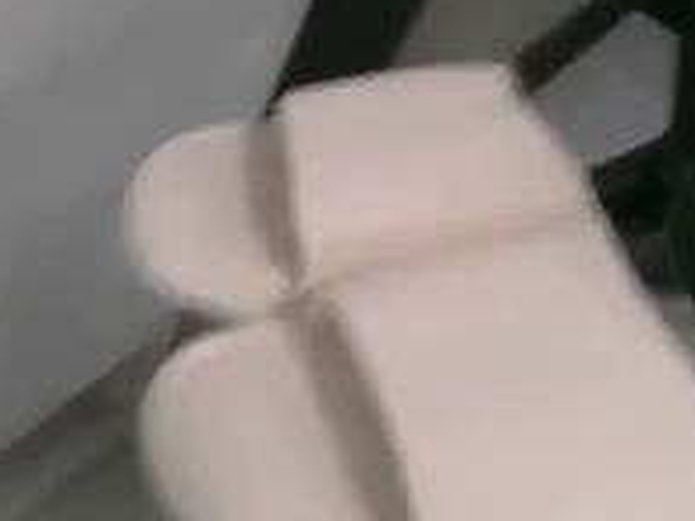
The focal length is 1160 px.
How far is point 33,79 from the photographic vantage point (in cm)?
45.9

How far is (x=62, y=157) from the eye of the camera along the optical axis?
51.0 cm

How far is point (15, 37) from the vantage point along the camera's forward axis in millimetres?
433

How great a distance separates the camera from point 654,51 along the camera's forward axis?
1722 millimetres

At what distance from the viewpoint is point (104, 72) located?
1.659 ft

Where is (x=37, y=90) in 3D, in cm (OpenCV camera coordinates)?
(-13.1, -7.1, 46.6)

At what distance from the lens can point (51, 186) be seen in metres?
0.513

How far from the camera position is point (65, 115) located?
49.6 cm

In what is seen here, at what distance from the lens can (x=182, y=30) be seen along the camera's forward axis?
1.812ft

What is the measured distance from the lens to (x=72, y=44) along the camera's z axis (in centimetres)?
47.1
